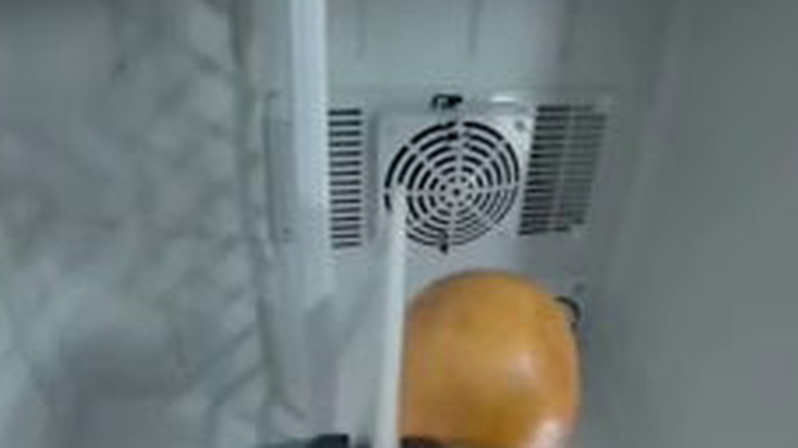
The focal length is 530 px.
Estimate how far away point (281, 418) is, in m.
0.35
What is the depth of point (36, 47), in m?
0.23
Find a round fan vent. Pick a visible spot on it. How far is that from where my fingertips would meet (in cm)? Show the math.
Where the fingertips would meet: pixel (432, 425), depth ≈ 11.0 cm
Round fan vent: pixel (460, 166), depth ≈ 30.4 cm
Ahead = object depth - fingertip depth = 30.4 - 11.0 = 19.4 cm
Right of the fingertips ≈ 2.9 cm
Down from the fingertips ≈ -6.3 cm
Distance = sqrt(ahead^2 + right^2 + down^2) = sqrt(19.4^2 + 2.9^2 + (-6.3)^2) = 20.6 cm
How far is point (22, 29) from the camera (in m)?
0.23
